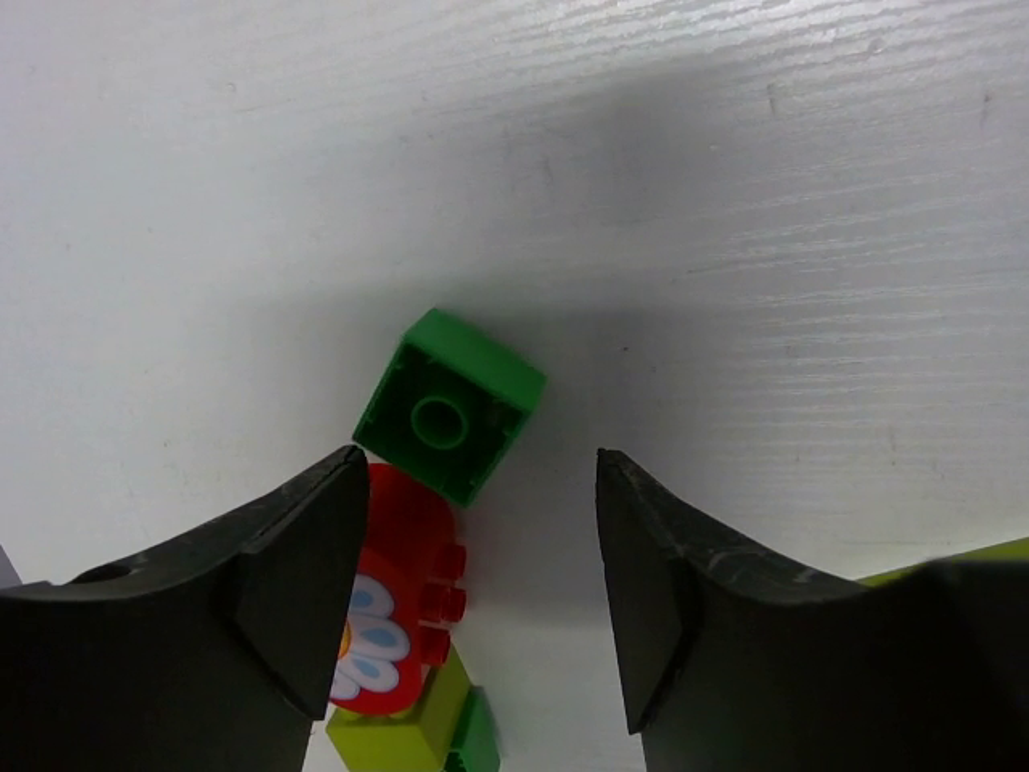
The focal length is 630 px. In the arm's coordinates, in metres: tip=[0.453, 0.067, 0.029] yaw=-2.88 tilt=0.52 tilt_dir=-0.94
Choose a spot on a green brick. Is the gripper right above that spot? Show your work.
Green brick: at (455, 398)
Where the gripper would land: (481, 460)
Gap right in the picture ≈ -0.005 m
Gap up in the picture ≈ 0.017 m
Picture right, in the arm's axes = (cos(yaw), sin(yaw)) = (cos(-2.88), sin(-2.88)) = (-0.966, -0.259)
Picture up, in the arm's axes = (-sin(yaw), cos(yaw)) = (0.259, -0.966)
Move = gap right · picture right + gap up · picture up = -0.005 · (-0.966, -0.259) + 0.017 · (0.259, -0.966) = (0.009, -0.015) m
New position = tip + move = (0.453, 0.067) + (0.009, -0.015) = (0.462, 0.052) m
Distance to move = √(0.009² + (-0.015)²) = 0.017 m
Lined up (within 0.02 m)? 0.017 < 0.02, so yes
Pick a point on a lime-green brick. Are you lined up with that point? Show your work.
Lime-green brick: at (409, 740)
Where the gripper would land: (481, 460)
Gap right in the picture ≈ -0.020 m
Gap up in the picture ≈ -0.086 m
Picture right, in the arm's axes = (cos(yaw), sin(yaw)) = (cos(-2.88), sin(-2.88)) = (-0.966, -0.259)
Picture up, in the arm's axes = (-sin(yaw), cos(yaw)) = (0.259, -0.966)
Move = gap right · picture right + gap up · picture up = -0.020 · (-0.966, -0.259) + (-0.086) · (0.259, -0.966) = (-0.003, 0.088) m
New position = tip + move = (0.453, 0.067) + (-0.003, 0.088) = (0.450, 0.155) m
Distance to move = √((-0.003)² + 0.088²) = 0.088 m
Lined up (within 0.02 m)? 0.088 ≥ 0.02, so no
